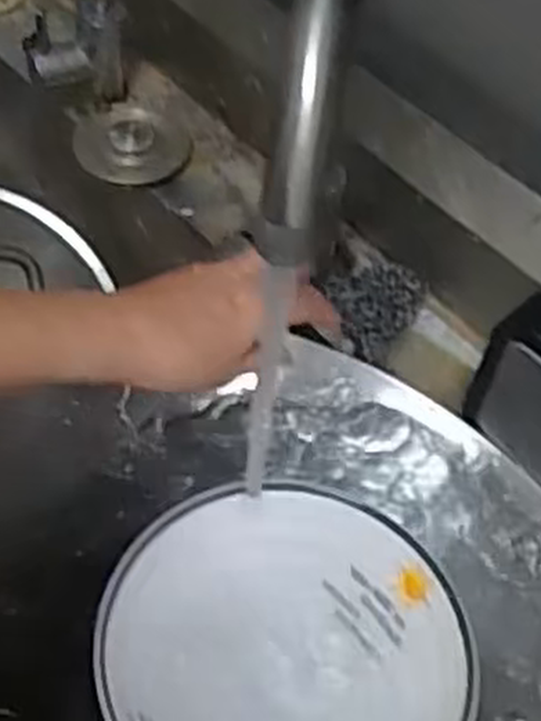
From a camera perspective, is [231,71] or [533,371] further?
[231,71]

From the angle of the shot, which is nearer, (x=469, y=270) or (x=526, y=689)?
(x=526, y=689)

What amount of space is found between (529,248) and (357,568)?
22.9cm

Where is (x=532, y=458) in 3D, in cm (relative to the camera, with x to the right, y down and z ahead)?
(15.9, 5.9, 63.3)

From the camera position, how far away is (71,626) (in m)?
0.583

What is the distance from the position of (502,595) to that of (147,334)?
0.266 meters

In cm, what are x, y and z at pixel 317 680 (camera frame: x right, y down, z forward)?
(2.5, 16.8, 54.7)

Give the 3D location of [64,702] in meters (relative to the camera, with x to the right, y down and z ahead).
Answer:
(-0.112, 0.185, 0.558)

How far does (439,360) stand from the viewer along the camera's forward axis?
0.717 metres

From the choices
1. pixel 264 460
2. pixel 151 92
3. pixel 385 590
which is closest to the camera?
pixel 385 590

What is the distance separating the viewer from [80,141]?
0.809 meters

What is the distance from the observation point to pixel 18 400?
2.009ft

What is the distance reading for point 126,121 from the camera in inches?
32.32

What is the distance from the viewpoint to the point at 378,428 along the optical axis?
660 mm

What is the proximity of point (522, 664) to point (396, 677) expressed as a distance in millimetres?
82

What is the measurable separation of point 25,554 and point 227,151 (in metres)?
0.375

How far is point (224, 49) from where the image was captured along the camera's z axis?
78.7 cm

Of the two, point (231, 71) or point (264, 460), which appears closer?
point (264, 460)

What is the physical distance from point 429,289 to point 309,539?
0.237 metres

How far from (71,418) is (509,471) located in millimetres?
271

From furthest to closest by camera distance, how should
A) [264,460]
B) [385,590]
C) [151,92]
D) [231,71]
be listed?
1. [151,92]
2. [231,71]
3. [264,460]
4. [385,590]

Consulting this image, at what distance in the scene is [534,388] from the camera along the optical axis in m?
0.595

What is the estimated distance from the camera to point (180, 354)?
503mm
